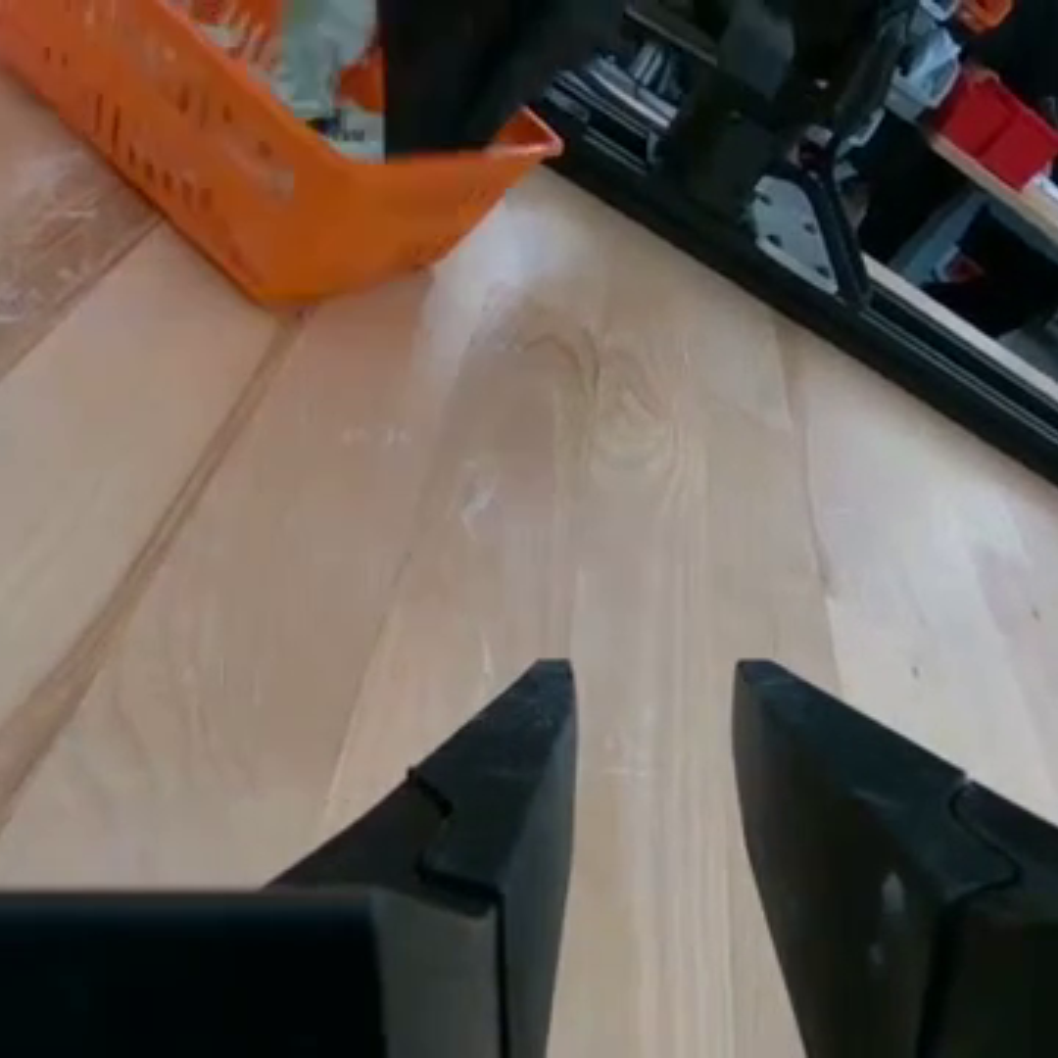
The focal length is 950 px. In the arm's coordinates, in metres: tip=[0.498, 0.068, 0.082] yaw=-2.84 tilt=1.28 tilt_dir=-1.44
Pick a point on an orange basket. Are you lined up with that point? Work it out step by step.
Orange basket: at (312, 221)
Going straight down, the gripper lands at: (366, 995)
Error right in the picture ≈ -0.060 m
Error up in the picture ≈ 0.166 m
Picture right, in the arm's axes = (cos(yaw), sin(yaw)) = (cos(-2.84), sin(-2.84)) = (-0.955, -0.297)
Picture up, in the arm's axes = (-sin(yaw), cos(yaw)) = (0.297, -0.955)
Move = error right * picture right + error up * picture up = -0.060 * (-0.955, -0.297) + 0.166 * (0.297, -0.955) = (0.107, -0.141) m
New position = tip + move = (0.498, 0.068) + (0.107, -0.141) = (0.605, -0.073) m
Length of the move = sqrt(0.107^2 + (-0.141)^2) = 0.177 m
Lined up (within 0.02 m)? 0.177 >= 0.02, so no
